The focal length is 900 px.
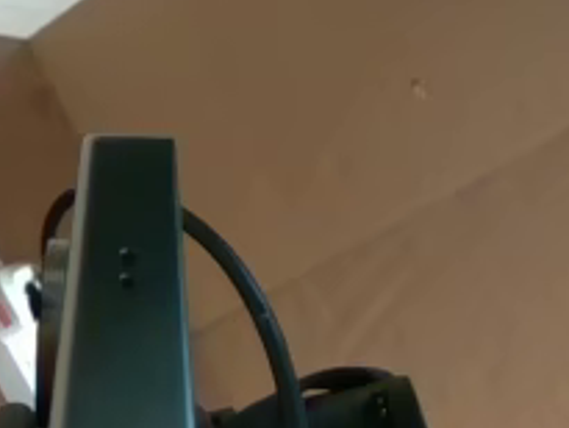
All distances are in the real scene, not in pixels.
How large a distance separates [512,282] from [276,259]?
9.60 inches

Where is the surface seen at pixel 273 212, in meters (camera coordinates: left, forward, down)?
(0.017, 1.036, -0.003)

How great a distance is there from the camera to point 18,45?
3.434 ft

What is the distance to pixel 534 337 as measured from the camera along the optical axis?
3.254 ft

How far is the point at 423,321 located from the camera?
1.013 m

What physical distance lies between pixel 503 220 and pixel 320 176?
0.191 metres

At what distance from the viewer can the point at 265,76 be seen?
1022mm

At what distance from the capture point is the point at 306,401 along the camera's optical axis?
0.294m

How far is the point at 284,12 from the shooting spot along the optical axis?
1.008 metres

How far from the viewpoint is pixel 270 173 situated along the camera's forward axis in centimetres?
103.2

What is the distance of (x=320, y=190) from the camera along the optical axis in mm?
1022

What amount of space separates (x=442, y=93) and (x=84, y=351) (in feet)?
3.056

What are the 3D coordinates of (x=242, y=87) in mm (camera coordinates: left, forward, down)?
(50, 1027, -143)

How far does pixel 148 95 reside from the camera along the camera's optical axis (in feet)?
3.451

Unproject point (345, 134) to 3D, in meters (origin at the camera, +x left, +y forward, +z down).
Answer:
(-0.062, 1.012, -0.087)

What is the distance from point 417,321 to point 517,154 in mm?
202

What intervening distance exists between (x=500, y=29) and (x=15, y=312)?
1.937 feet
